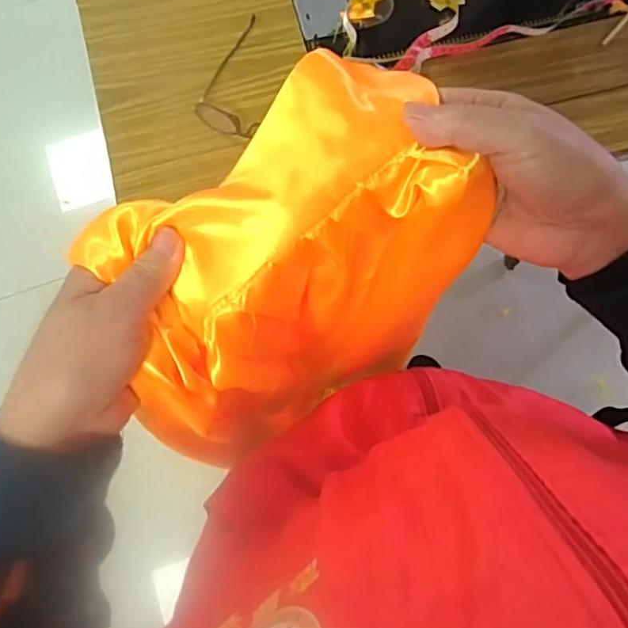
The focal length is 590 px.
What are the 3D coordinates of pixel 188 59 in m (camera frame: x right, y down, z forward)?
(-0.146, -0.297, 0.649)

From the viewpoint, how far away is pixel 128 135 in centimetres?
62.8

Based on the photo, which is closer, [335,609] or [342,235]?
[335,609]

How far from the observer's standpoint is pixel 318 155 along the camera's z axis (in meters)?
0.27

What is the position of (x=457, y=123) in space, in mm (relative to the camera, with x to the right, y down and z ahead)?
(66, -88, 263)

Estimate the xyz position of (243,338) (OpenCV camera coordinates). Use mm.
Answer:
(-38, 12, 311)

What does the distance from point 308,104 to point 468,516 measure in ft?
0.64

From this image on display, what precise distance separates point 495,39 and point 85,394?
625 millimetres

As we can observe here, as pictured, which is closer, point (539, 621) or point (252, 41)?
point (539, 621)

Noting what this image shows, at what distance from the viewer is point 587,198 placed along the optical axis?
0.26 meters

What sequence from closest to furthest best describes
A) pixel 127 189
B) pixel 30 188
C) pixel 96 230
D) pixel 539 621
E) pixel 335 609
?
pixel 539 621 < pixel 335 609 < pixel 96 230 < pixel 127 189 < pixel 30 188

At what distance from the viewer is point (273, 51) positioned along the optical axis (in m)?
0.66

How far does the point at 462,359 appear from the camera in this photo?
1.44 m

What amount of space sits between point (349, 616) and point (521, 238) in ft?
0.63

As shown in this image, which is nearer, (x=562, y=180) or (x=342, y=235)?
(x=562, y=180)

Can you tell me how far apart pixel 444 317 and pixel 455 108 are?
3.891ft

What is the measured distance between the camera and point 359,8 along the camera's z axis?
66.1 cm

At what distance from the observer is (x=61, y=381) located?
10.05 inches

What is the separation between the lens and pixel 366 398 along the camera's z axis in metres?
0.47

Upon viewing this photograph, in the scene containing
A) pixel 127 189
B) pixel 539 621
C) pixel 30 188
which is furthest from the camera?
pixel 30 188

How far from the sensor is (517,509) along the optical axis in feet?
0.67

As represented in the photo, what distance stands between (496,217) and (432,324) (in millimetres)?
1141

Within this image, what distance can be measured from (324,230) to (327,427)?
20.6cm
